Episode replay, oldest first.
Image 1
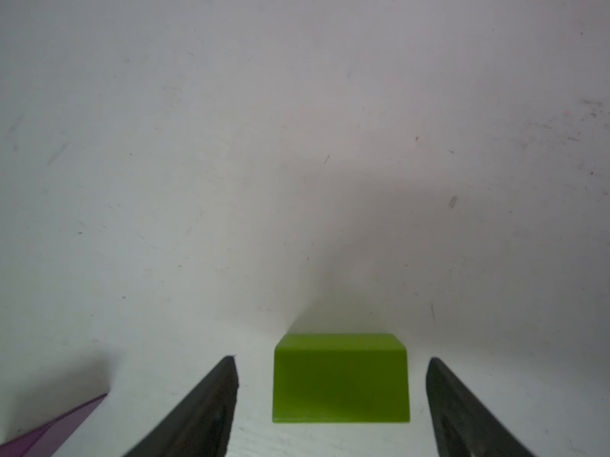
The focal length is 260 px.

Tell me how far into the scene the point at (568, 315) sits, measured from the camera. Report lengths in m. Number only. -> 0.138
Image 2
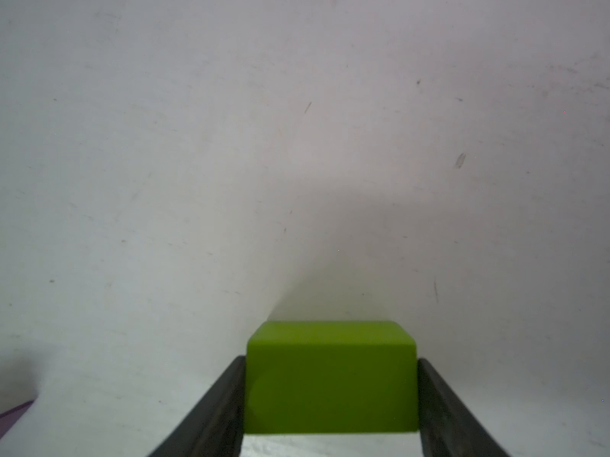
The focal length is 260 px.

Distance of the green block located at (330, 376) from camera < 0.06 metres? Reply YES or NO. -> NO
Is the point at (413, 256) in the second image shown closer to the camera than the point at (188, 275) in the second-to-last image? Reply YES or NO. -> YES
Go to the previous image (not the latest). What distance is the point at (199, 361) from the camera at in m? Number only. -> 0.149
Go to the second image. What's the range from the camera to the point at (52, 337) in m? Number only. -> 0.122
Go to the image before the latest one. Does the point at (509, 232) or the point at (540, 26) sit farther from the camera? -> point at (540, 26)
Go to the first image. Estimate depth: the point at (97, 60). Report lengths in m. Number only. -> 0.189
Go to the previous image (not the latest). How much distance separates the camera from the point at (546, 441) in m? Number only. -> 0.128
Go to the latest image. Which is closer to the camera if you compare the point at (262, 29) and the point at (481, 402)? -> point at (481, 402)
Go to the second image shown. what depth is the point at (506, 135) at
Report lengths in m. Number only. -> 0.127
